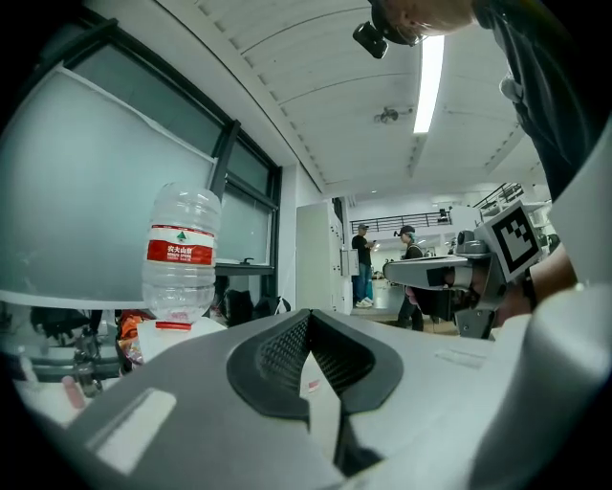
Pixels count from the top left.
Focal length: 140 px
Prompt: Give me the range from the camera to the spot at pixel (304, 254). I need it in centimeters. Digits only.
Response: 162.3

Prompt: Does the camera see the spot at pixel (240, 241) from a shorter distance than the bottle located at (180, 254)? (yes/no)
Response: no

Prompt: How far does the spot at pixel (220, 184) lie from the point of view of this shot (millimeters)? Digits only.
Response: 1049

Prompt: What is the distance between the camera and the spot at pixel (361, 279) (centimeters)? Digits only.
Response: 264.5

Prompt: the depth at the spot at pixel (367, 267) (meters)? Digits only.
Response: 2.736

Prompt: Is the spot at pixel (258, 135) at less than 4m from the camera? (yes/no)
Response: yes

